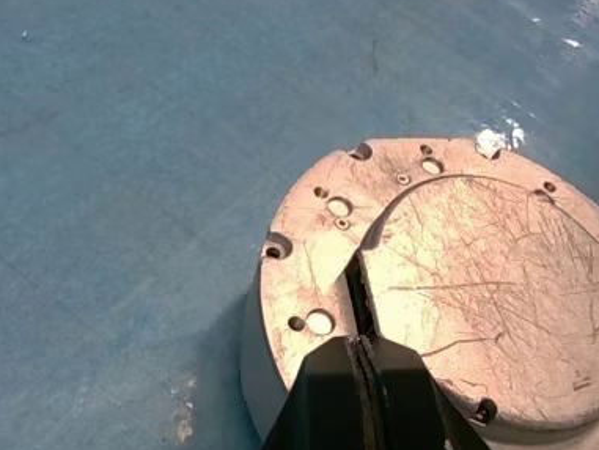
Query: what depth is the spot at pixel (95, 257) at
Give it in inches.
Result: 5.7
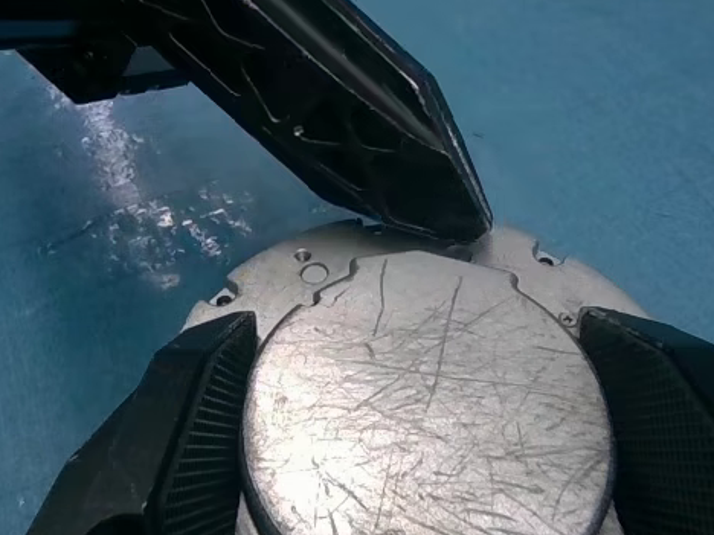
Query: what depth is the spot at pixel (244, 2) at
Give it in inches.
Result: 3.8
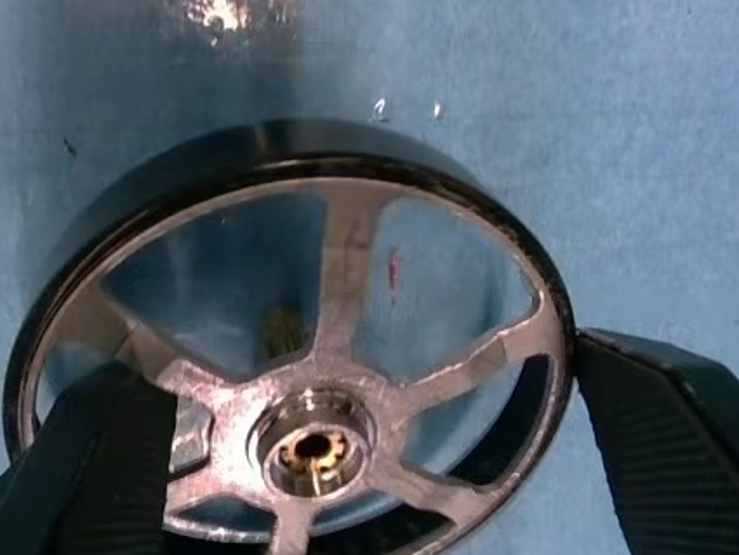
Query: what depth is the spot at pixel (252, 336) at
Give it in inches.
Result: 4.7
